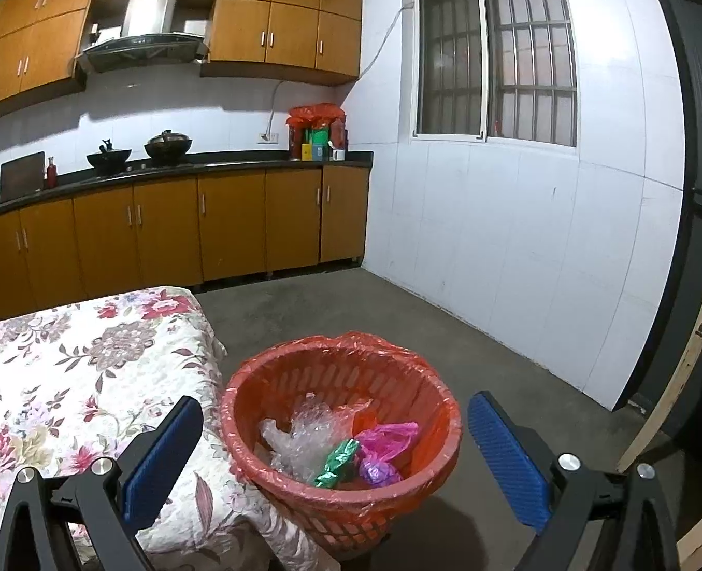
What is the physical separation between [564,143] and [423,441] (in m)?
1.549

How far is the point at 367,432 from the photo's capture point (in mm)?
401

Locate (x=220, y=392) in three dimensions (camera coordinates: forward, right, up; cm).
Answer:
(38.4, -17.4, -14.2)

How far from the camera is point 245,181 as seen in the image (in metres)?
1.747

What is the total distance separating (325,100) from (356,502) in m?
2.759

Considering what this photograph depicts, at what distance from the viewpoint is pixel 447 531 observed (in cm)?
58.3

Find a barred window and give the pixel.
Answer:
[498,56]

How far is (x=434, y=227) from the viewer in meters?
1.770

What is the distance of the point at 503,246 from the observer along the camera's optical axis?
1405mm

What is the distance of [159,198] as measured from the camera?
59.01 inches

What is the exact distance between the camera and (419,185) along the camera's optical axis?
1.810 metres

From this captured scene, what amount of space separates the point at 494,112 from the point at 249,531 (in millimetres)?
1909

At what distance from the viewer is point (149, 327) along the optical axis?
18.69 inches

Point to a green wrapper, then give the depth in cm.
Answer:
(337,463), 34.0 cm

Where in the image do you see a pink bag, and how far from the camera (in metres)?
[386, 437], 0.402 metres

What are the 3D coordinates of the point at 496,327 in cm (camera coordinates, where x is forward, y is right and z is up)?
(150.3, 74.1, -20.4)

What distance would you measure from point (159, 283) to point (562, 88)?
245.4 centimetres

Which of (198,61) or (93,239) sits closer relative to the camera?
(93,239)

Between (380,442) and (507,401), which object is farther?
(507,401)

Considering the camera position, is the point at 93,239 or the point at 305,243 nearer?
the point at 93,239

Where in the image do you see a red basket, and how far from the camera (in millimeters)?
(337, 507), 223 millimeters
